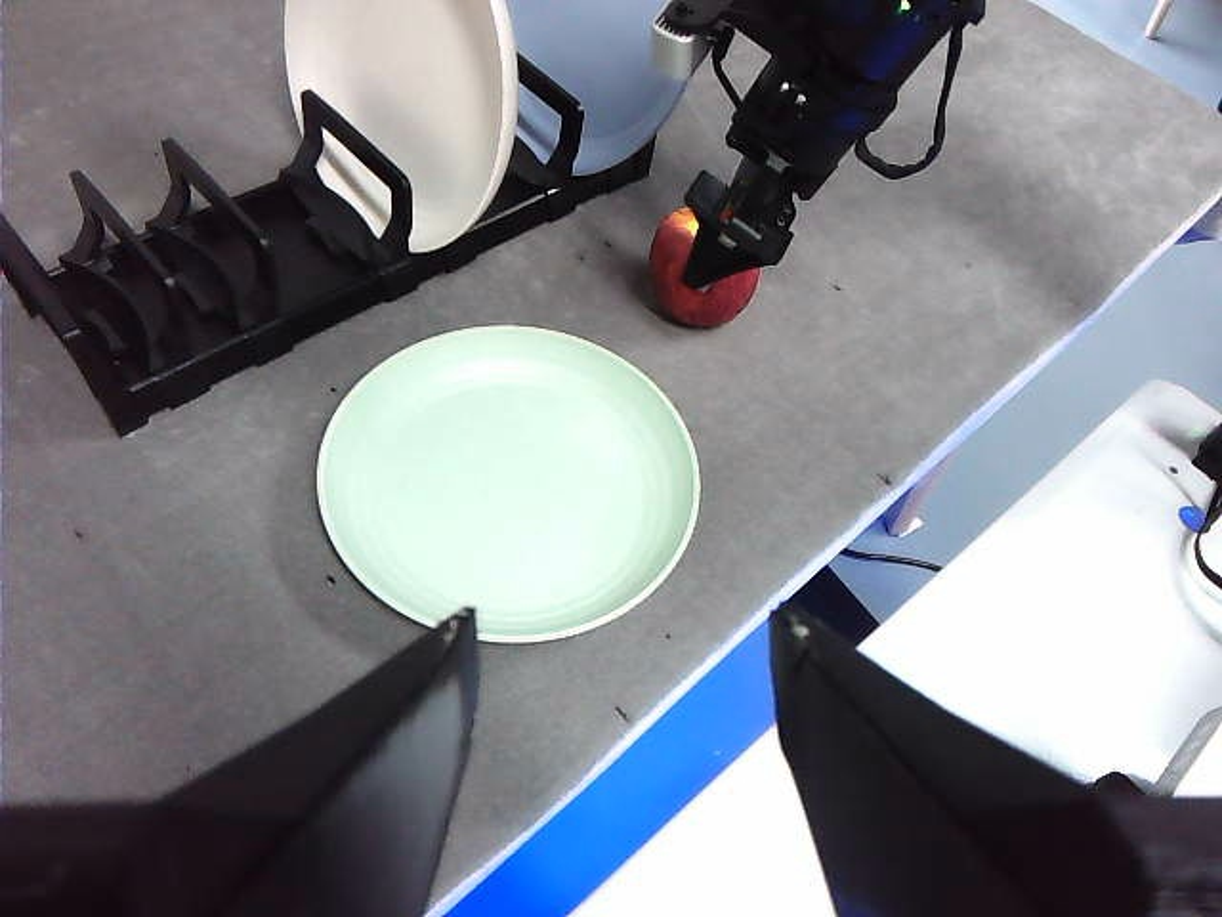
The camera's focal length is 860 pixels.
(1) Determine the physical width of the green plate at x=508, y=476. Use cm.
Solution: 20.0 centimetres, roughly.
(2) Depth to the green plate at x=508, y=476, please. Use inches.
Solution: Somewhere near 18.8 inches.
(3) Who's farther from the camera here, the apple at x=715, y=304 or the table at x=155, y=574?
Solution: The apple.
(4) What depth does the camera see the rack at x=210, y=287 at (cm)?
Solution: It's about 50.8 centimetres away.
